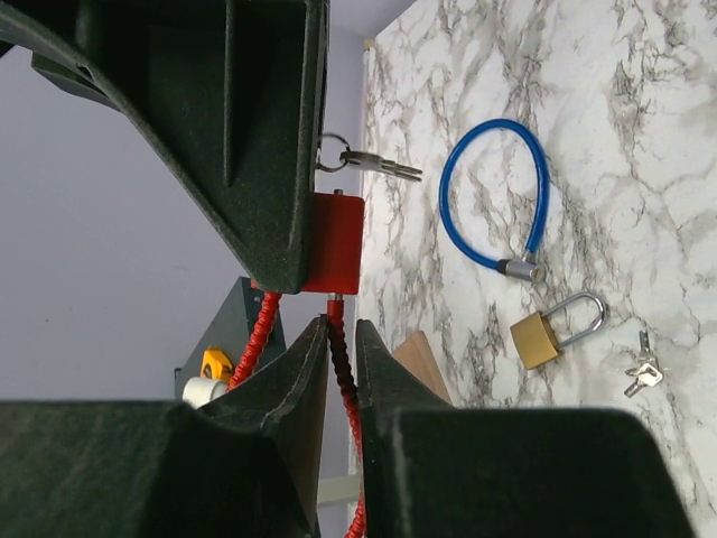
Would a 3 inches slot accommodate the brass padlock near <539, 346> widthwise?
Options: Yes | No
Yes
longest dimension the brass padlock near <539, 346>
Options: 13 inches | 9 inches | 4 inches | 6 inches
4 inches
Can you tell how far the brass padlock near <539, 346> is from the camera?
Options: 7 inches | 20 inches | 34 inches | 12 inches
20 inches
